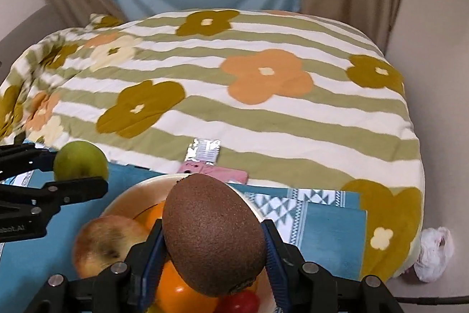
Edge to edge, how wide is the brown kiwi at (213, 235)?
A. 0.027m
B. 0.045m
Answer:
B
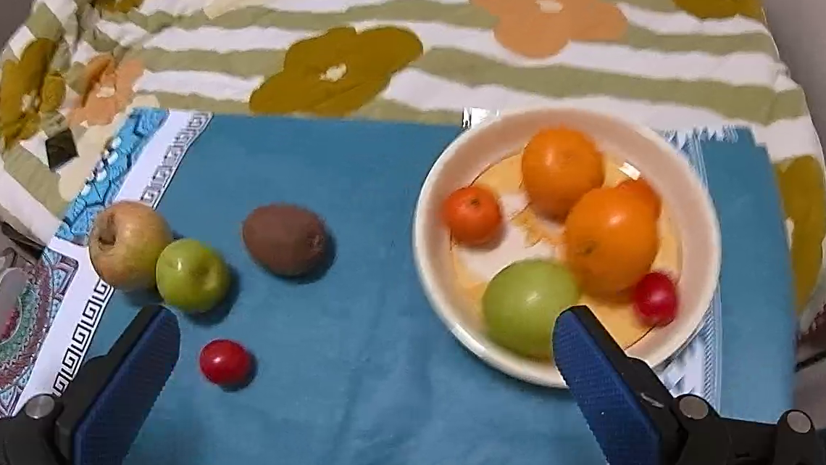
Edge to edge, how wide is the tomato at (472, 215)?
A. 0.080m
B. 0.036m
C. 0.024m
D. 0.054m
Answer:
B
